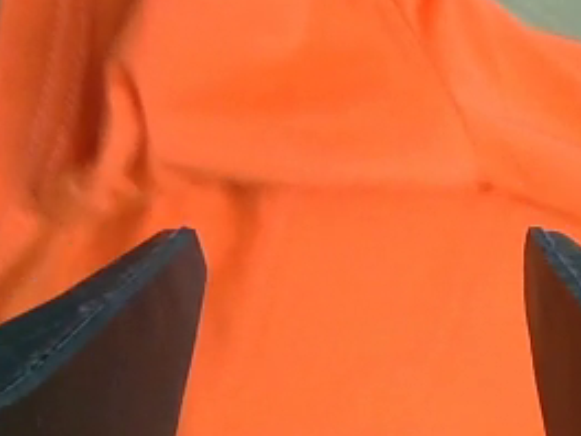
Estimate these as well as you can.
> Give the depth of pixel 533,124 relative to the camera. I need it in centimeters.
Depth: 40.1 cm.
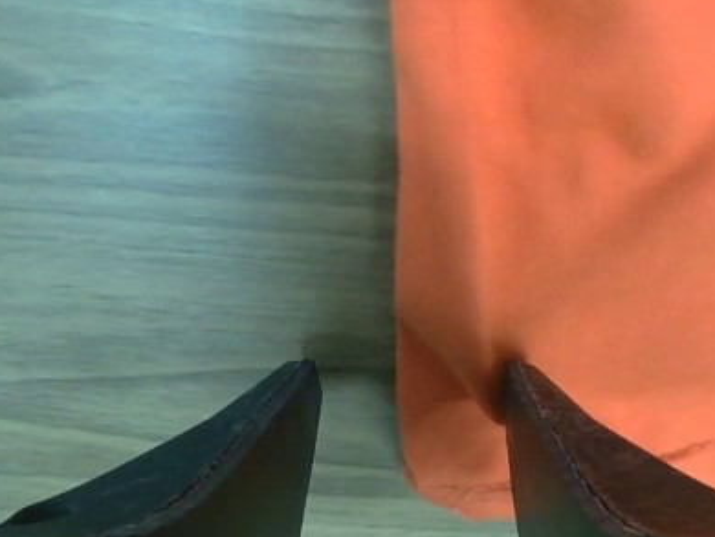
> Give the depth of pixel 703,103 relative to the camera. I need it in centimeters.
Depth: 11.9 cm.
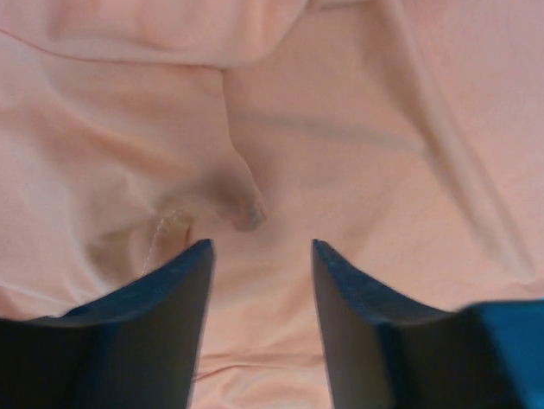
> Give the depth of pixel 76,9 relative to the camera. I need it in centimeters.
Depth: 11.1 cm.
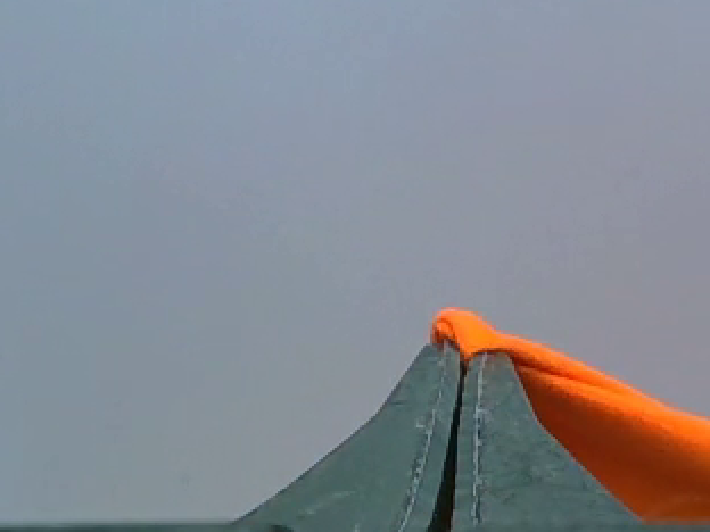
> Give the depth of pixel 692,28 relative to the camera. I need it in centimeters.
Depth: 57.6 cm.
